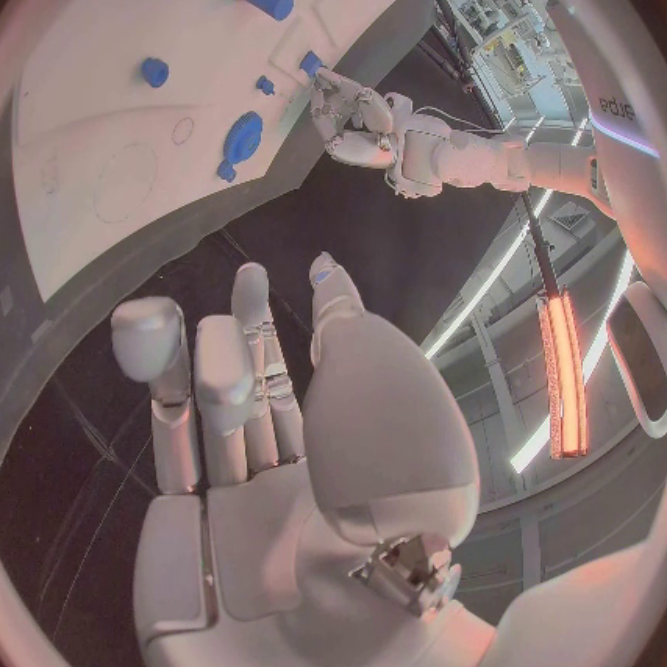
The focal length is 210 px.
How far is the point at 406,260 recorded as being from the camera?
1148mm

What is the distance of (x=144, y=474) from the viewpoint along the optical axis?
1.423 feet

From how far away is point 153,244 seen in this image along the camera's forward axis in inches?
7.96

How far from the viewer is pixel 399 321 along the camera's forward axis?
1.288 m

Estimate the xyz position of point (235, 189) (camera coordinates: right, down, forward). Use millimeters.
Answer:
(-173, -209, 320)

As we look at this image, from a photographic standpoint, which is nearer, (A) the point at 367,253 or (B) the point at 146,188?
(B) the point at 146,188

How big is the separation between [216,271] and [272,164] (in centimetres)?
44.8

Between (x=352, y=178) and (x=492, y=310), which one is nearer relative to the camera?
(x=352, y=178)

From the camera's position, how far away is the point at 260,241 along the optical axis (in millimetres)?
934

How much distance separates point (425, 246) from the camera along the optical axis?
3.714ft

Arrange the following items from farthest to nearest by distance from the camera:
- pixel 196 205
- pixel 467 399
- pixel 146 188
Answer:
pixel 467 399, pixel 196 205, pixel 146 188

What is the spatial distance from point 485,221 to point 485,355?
1.494 m

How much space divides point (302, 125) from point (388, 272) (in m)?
0.898

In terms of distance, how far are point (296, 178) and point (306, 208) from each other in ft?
1.089

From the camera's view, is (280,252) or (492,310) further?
(492,310)

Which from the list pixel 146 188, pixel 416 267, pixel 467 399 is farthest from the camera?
pixel 467 399

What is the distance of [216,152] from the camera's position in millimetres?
189

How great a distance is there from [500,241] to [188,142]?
319.5 cm

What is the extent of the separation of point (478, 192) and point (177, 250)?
1.506 metres

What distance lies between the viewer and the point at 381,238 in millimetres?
1078

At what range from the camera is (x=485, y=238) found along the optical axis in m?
1.170

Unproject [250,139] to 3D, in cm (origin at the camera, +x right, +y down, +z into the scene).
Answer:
(-9.7, -19.1, 20.4)

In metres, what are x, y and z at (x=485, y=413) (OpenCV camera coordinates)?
(1.851, 0.758, 2.133)
